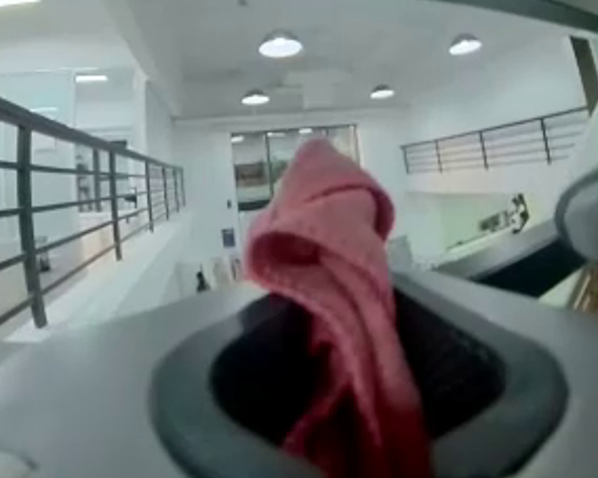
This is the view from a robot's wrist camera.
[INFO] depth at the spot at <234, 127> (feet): 22.7
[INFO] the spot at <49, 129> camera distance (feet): 4.1
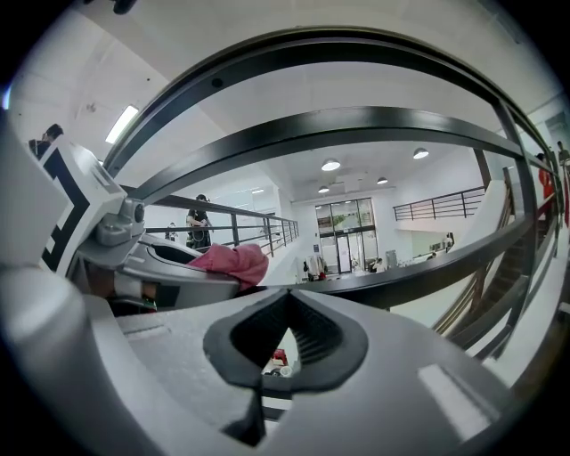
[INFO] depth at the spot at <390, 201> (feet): 21.7
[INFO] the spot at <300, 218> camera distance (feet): 24.4
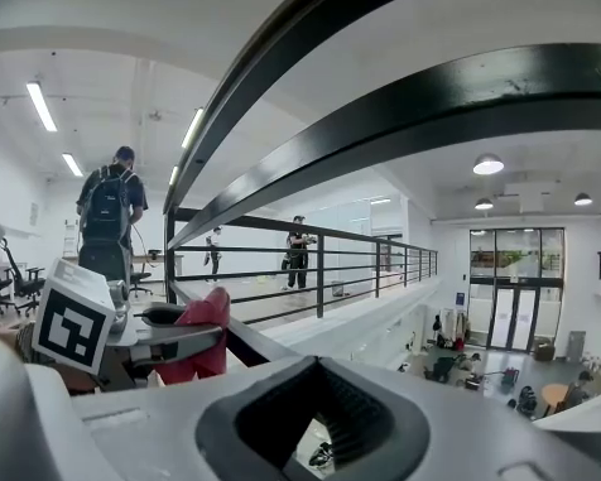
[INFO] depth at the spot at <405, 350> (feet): 11.0
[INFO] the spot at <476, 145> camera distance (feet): 8.6
